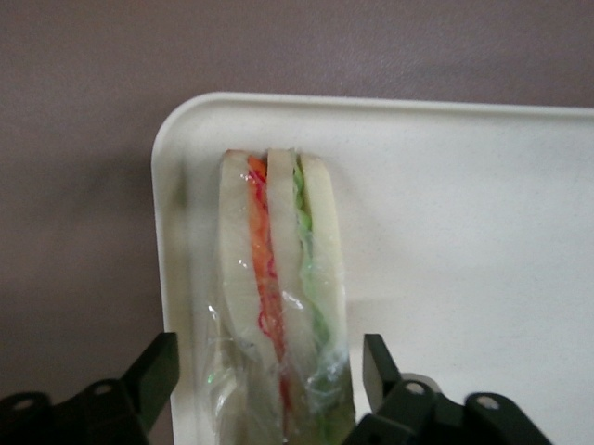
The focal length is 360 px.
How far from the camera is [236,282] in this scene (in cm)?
13.4

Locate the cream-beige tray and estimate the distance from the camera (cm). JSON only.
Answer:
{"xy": [464, 232], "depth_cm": 18.8}

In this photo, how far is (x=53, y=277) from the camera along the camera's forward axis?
0.195 meters

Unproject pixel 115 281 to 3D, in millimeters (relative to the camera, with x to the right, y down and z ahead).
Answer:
(-100, 29, 195)

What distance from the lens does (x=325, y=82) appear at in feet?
0.553

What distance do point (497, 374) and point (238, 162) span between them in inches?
7.56

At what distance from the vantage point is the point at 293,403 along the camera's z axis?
0.122m

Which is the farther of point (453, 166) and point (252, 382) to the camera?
point (453, 166)

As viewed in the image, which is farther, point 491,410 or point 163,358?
point 163,358

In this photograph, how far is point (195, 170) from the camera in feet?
0.570

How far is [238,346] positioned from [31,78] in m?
0.157

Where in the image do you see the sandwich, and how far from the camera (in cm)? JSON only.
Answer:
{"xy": [278, 306], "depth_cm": 13.0}

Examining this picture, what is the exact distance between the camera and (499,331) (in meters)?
0.205

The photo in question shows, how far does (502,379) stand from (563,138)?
0.140 m

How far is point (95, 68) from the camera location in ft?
0.545

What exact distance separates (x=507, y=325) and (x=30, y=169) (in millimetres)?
268

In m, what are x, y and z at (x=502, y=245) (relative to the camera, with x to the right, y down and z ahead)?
(0.108, 0.010, 0.191)

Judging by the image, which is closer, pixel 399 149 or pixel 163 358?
pixel 163 358

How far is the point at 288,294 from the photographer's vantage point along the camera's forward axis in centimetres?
13.2
